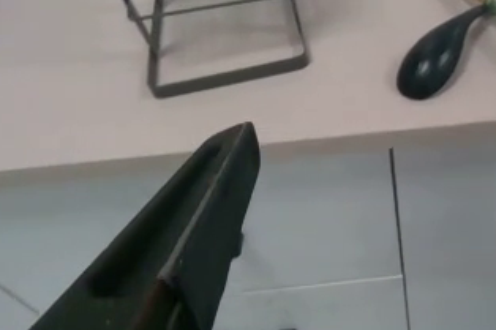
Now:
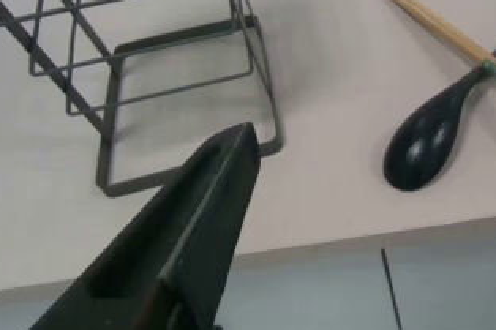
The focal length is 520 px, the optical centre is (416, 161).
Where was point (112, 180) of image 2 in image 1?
[159, 83]
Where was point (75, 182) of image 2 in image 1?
[126, 87]
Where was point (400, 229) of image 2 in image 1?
[410, 127]
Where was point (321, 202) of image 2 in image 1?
[342, 106]
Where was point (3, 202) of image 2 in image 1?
[63, 100]
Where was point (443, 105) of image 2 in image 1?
[448, 32]
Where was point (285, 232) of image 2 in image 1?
[311, 127]
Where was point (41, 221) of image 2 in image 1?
[98, 115]
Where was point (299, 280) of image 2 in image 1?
[318, 181]
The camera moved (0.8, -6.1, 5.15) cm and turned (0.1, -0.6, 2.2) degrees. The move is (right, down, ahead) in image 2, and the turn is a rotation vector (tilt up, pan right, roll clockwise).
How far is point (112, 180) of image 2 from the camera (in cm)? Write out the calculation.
Match in image 1: (159, 83)
Lens distortion: small
Without the rotation = (159, 83) rotated by (-0.1, 0.6, -2.2) degrees = (163, 94)
Shift in y = 94 - 180 = -86 px
Pixels from centre = 94 - 161 = -67 px
Depth = (focal length * move down - pixels from centre * move ahead) / shift = (520 * (-6.1) - (-67) * 5.15) / (-86) = (-3172 - (-345.05)) / (-86) = -2826.95 / (-86) = 32.9 cm
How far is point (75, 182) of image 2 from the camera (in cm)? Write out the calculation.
Match in image 1: (126, 87)
Lens distortion: small
Without the rotation = (126, 87) rotated by (-0.1, 0.6, -2.2) degrees = (131, 99)
Shift in y = 99 - 182 = -83 px
Pixels from centre = 99 - 161 = -62 px
Depth = (focal length * move down - pixels from centre * move ahead) / shift = (520 * (-6.1) - (-62) * 5.15) / (-83) = (-3172 - (-319.3)) / (-83) = -2852.7 / (-83) = 34.4 cm
